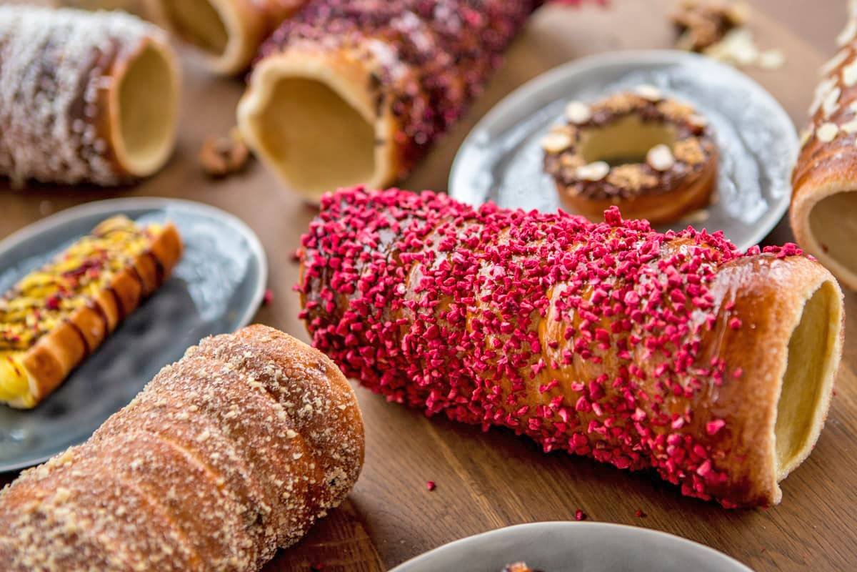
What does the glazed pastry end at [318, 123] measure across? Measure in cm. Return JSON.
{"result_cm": 10.3}
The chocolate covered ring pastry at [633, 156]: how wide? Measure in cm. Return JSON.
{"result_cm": 9.1}
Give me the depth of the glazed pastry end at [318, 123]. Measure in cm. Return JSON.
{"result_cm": 75.2}
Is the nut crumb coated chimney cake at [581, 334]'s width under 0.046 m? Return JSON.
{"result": false}
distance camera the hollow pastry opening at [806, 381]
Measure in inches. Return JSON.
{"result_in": 21.5}
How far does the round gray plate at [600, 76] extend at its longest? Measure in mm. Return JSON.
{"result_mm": 183}
